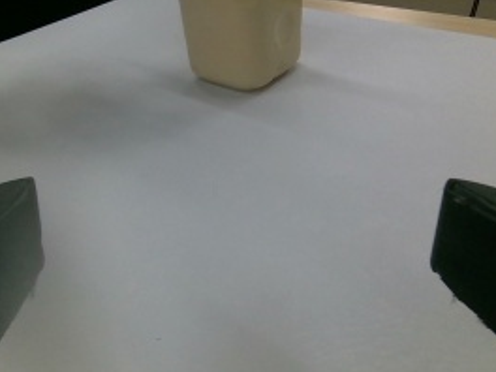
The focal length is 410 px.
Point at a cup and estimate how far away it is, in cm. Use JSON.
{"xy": [243, 15], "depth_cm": 30.5}
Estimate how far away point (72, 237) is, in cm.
24.2
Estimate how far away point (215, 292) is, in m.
0.198
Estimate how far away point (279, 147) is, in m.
0.283
